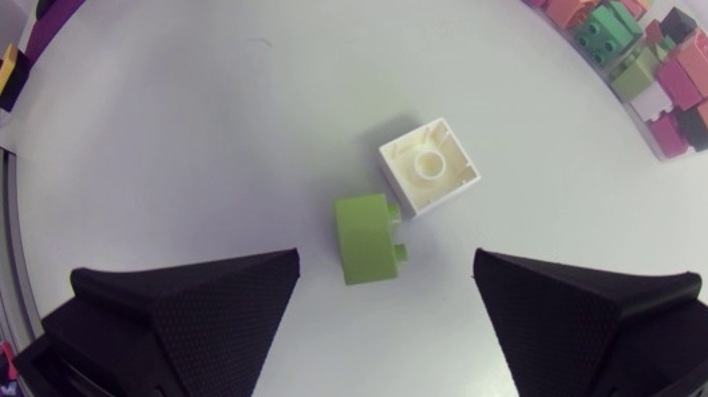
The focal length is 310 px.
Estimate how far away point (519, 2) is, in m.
0.185
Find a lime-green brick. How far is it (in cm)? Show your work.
Pixel: (366, 214)
Endpoints: (364, 196), (377, 280)
Size in the image = sqrt((377 - 364)**2 + (280 - 196)**2) = 85 px
Actual size ~ 3.0 cm
Depth = focal length * actual size / size in the image = 310 * 3.0 / 85 = 10.9 cm
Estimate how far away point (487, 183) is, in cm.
14.6
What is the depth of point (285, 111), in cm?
15.2
